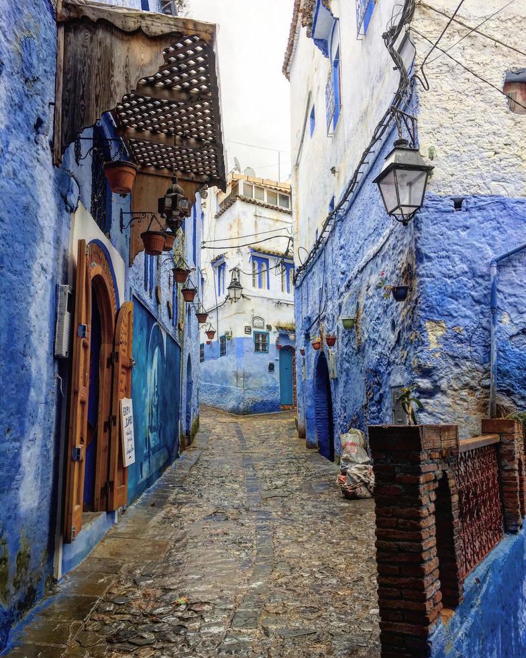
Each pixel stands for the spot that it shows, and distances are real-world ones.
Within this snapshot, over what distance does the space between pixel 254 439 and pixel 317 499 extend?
25.2 ft

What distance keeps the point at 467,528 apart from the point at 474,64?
568 cm

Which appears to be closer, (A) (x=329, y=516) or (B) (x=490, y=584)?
(B) (x=490, y=584)

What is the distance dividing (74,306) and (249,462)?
7156 millimetres

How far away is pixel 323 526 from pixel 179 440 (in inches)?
259

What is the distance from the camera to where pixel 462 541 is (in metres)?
3.76

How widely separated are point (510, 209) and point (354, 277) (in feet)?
10.6

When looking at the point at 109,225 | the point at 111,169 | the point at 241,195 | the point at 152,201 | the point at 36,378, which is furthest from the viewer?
the point at 241,195

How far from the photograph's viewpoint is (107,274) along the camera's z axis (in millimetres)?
5543

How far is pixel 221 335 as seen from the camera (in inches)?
942

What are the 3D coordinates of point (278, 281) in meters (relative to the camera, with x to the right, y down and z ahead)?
(0.69, -2.15, 24.14)

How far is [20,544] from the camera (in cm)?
340

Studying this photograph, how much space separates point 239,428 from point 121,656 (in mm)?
14735

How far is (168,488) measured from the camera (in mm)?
8211

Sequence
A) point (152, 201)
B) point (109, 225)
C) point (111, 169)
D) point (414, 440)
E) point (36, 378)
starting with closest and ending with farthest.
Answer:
point (414, 440)
point (36, 378)
point (111, 169)
point (109, 225)
point (152, 201)

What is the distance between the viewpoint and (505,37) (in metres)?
6.80

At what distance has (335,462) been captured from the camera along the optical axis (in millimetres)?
10664

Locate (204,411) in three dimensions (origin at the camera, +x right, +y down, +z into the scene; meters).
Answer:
(-2.67, 3.74, 24.16)

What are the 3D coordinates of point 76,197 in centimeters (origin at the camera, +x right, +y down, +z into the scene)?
(-159, -111, 450)

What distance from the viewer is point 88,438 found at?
573 centimetres

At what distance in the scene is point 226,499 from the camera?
744 cm

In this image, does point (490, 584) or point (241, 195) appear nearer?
point (490, 584)

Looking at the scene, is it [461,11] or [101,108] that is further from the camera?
[461,11]
